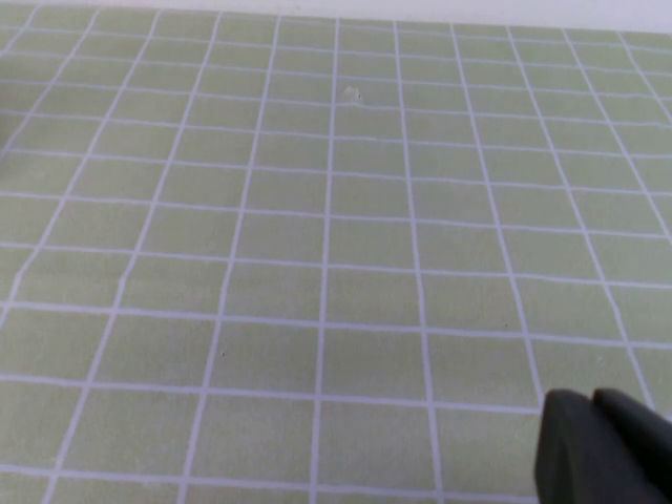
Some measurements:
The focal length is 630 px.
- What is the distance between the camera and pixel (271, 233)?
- 34.9 cm
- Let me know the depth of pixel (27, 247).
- 32.8 cm
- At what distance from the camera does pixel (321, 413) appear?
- 27.2 cm
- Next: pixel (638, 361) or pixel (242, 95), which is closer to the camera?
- pixel (638, 361)
